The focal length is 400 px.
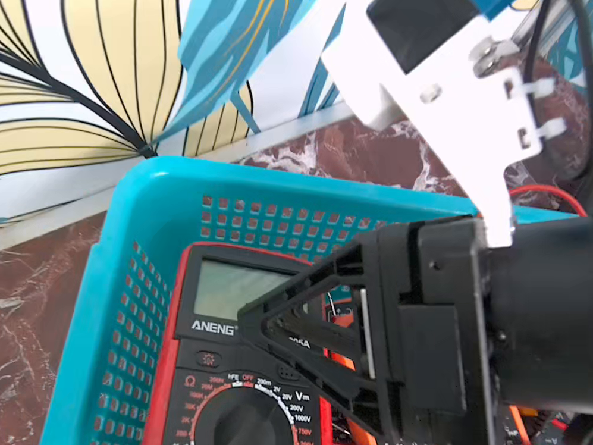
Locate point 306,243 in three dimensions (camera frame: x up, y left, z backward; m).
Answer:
(-0.015, -0.005, -0.292)

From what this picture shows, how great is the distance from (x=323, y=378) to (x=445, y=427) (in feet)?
0.16

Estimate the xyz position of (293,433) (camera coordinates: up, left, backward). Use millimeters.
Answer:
(-87, 2, -169)

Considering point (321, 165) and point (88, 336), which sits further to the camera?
point (321, 165)

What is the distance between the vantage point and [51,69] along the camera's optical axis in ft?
0.85

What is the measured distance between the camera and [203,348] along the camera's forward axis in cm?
18.6

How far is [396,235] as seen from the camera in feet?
0.42

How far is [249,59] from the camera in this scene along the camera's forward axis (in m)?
0.36

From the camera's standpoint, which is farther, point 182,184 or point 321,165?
point 321,165

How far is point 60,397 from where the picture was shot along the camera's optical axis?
16.7 cm

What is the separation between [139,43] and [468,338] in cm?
27.9

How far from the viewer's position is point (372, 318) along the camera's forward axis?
5.07 inches

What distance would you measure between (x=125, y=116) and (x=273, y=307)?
23.4cm

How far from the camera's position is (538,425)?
22.5 centimetres

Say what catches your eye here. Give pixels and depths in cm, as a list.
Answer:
- red multimeter [229,406]: 17.1 cm
- basket wall [105,382]: 18.9 cm

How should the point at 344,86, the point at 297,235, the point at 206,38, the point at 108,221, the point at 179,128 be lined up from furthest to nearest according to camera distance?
the point at 179,128
the point at 206,38
the point at 297,235
the point at 108,221
the point at 344,86

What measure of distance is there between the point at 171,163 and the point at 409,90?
0.15m

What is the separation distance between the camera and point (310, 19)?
0.37 m
